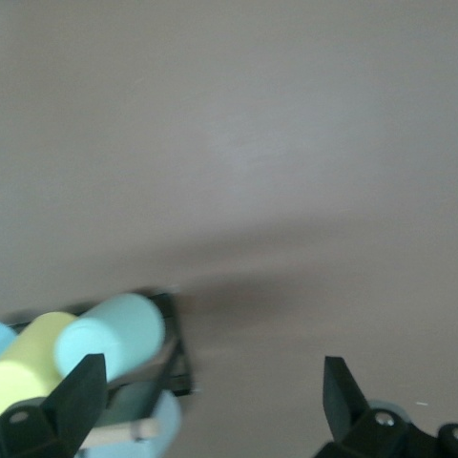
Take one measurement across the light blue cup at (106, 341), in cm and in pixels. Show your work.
True span ≈ 10.6 cm
Endpoints: (59, 369), (158, 312)
Apparent span = √((158 - 59)² + (369 - 312)²) = 114 px
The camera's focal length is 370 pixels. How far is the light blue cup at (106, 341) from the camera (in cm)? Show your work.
Distance from the camera = focal length · true span / apparent span = 370 · 10.6 / 114 = 34.4 cm
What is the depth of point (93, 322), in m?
0.31
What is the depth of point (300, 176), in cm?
44.0
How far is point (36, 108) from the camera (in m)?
0.44
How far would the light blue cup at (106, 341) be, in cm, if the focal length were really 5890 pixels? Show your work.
Distance from the camera = focal length · true span / apparent span = 5890 · 10.6 / 114 = 547.7 cm
